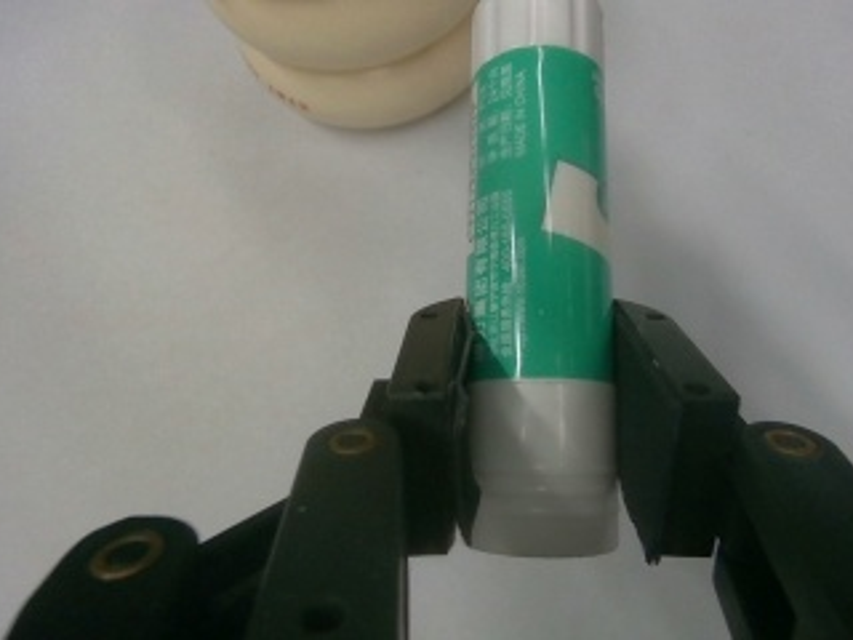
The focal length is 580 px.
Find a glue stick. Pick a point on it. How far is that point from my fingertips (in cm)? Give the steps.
Where the fingertips would meet: pixel (524, 353), depth ≈ 11.2 cm
Glue stick: pixel (539, 300), depth ≈ 9.3 cm
Ahead = object depth - fingertip depth = 9.3 - 11.2 = -1.9 cm
Right of the fingertips ≈ 0.1 cm
Down from the fingertips ≈ -1.0 cm
Distance = √(ahead² + right² + down²) = √((-1.9)² + 0.1² + (-1.0)²) = 2.1 cm
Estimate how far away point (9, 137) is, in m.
0.237
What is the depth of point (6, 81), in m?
0.245
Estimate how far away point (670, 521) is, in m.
0.075
